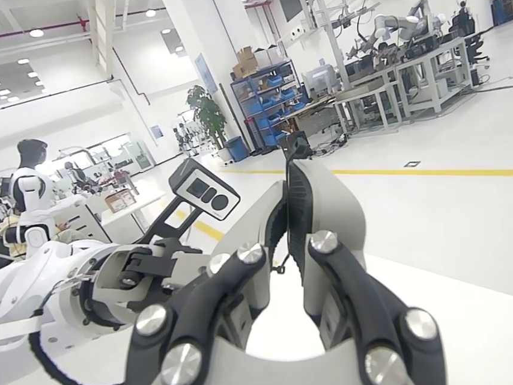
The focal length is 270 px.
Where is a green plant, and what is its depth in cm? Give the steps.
Position in the image: (208, 113)
Edge pixels: (189, 90), (225, 137)
Size in pixels = √((225 − 189)² + (137 − 90)²) = 59 px
Physical size ≈ 122.7 cm
Depth = focal length × physical size ÷ size in pixels = 270 × 122.7 ÷ 59 = 561.5 cm
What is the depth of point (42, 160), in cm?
239.7
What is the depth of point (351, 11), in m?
4.595
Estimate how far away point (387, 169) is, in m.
2.711
